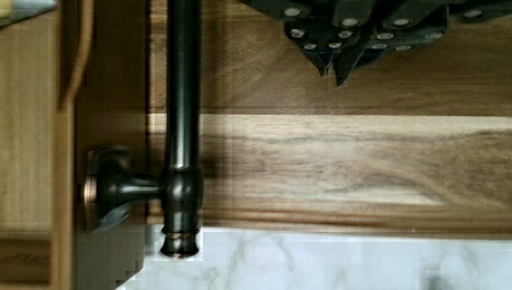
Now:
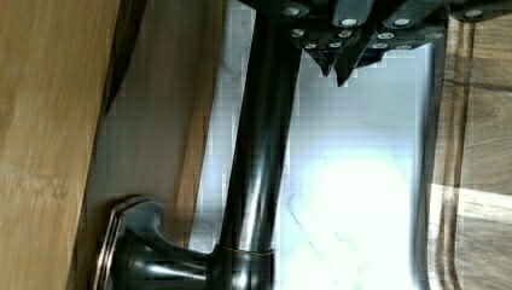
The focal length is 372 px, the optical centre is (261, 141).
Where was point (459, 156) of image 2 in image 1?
hidden
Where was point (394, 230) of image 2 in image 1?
hidden
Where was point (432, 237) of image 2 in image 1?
hidden
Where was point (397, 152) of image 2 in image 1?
hidden
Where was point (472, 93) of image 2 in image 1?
hidden
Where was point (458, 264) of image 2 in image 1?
hidden
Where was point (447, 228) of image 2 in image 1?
hidden
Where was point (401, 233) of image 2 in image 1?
hidden
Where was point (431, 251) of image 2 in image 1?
hidden
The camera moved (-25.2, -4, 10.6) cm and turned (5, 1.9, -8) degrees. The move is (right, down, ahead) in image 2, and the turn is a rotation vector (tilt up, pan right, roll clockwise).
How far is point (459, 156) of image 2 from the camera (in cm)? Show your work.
Same point in image 1: hidden, so can't triangulate
Depth ≈ 20.5 cm
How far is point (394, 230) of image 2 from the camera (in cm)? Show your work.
Same point in image 1: hidden, so can't triangulate
Depth ≈ 21.5 cm
